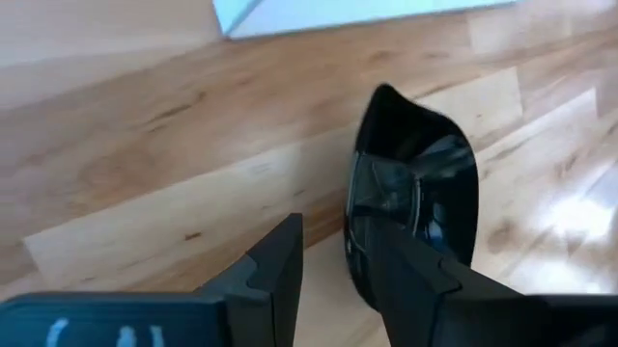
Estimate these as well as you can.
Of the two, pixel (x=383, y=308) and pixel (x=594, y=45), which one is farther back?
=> Pixel (x=594, y=45)
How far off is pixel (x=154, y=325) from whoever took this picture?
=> 3.5 centimeters
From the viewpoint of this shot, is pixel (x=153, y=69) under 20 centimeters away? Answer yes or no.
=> Yes
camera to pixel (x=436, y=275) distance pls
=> 6.5 centimeters
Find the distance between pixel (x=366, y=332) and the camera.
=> 14.9 centimeters
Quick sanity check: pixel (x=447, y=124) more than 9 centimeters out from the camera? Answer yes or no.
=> Yes
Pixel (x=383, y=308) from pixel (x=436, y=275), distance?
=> 2.8 centimeters
